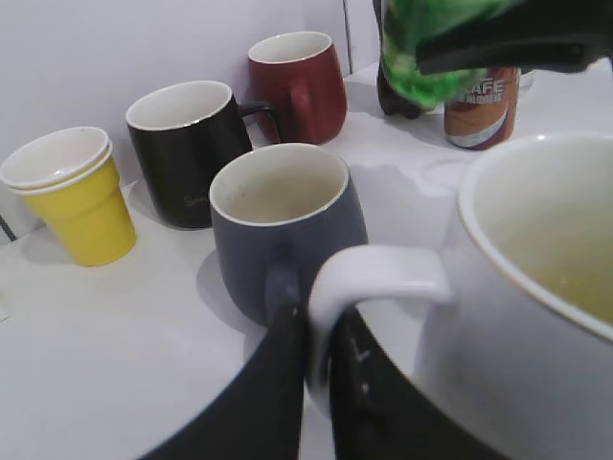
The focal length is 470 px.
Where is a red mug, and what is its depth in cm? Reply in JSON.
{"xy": [296, 86], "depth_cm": 40.2}
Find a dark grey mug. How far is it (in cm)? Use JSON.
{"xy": [286, 224], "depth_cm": 23.2}
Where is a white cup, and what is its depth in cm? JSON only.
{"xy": [518, 316], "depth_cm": 8.4}
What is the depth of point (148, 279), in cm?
33.3
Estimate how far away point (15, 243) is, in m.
0.393
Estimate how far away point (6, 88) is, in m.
0.353
